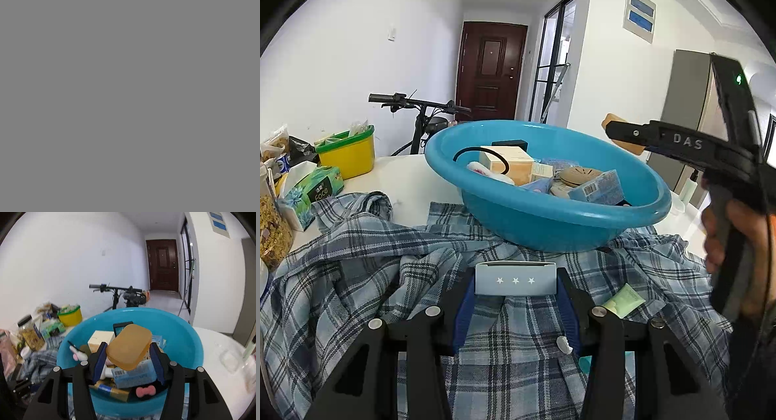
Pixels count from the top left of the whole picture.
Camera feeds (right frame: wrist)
What is the depth value of the bicycle at (x=418, y=127)?
Options: 509 millimeters | 730 millimeters
=> 730 millimeters
What is the depth value of the pale green tube at (x=623, y=300)?
Options: 349 millimeters | 171 millimeters | 83 millimeters
=> 171 millimeters
What is the depth value of the plaid shirt at (x=361, y=261)?
Options: 85 millimeters | 265 millimeters | 150 millimeters
=> 150 millimeters
What is the depth value of pixel (x=645, y=141)?
Options: 641 millimeters | 63 millimeters | 136 millimeters | 296 millimeters
=> 136 millimeters
What is the depth value of pixel (x=482, y=46)?
Options: 11421 millimeters | 2845 millimeters | 5700 millimeters | 1420 millimeters
=> 2845 millimeters
What is the depth value of pixel (x=385, y=187)?
Options: 87 millimeters | 164 millimeters | 309 millimeters
=> 309 millimeters
